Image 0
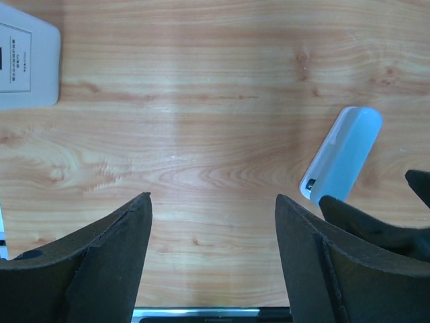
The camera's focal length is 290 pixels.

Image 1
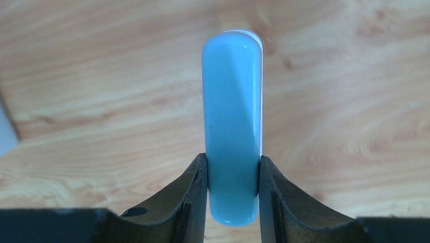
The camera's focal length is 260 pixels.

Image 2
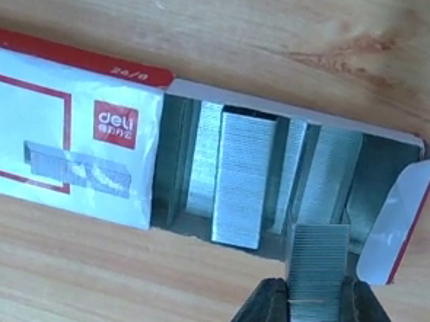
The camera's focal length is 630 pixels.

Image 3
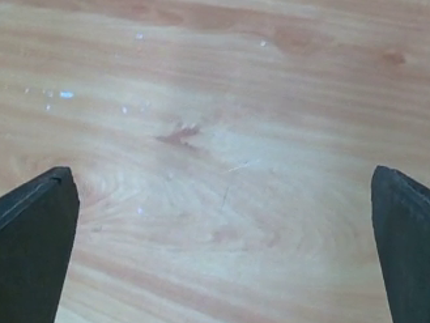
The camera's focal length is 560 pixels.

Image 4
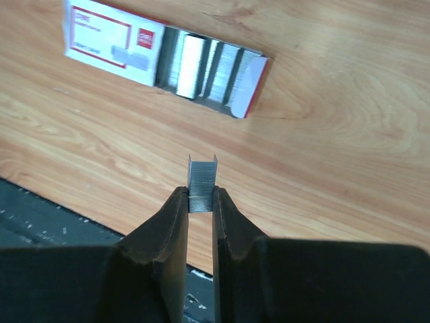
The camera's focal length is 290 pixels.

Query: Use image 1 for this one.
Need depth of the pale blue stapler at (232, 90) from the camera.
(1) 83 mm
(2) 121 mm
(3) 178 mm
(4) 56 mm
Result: (2)
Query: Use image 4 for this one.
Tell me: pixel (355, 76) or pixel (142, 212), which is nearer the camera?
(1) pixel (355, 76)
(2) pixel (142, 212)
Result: (1)
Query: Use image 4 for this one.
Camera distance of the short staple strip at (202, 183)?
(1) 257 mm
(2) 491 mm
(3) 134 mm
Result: (3)
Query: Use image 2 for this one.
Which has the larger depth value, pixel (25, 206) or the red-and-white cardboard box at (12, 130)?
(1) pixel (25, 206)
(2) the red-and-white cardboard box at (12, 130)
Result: (1)
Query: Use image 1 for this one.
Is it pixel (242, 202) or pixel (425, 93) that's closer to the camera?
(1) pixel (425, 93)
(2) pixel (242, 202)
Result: (2)
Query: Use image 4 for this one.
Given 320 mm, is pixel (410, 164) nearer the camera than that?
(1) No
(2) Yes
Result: (2)
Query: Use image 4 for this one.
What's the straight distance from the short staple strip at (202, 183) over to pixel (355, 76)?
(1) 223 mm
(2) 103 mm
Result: (2)
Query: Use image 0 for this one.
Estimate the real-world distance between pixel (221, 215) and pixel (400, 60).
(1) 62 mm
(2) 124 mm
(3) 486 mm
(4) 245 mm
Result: (4)
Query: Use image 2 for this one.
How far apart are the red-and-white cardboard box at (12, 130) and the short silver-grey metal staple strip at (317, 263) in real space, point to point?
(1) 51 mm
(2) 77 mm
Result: (2)
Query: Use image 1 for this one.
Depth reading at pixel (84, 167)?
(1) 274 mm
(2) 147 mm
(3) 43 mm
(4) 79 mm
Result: (1)
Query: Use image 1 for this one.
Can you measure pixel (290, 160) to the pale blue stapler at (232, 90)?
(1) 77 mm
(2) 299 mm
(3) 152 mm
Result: (3)
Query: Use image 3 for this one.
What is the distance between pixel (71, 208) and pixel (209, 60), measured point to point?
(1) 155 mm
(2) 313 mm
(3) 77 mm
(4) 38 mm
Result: (1)
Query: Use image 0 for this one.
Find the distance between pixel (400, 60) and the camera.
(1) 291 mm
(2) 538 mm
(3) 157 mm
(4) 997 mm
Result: (1)
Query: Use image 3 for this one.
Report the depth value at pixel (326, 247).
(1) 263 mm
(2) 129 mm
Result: (1)
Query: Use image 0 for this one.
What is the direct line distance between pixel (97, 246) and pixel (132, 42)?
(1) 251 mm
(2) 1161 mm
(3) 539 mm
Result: (1)
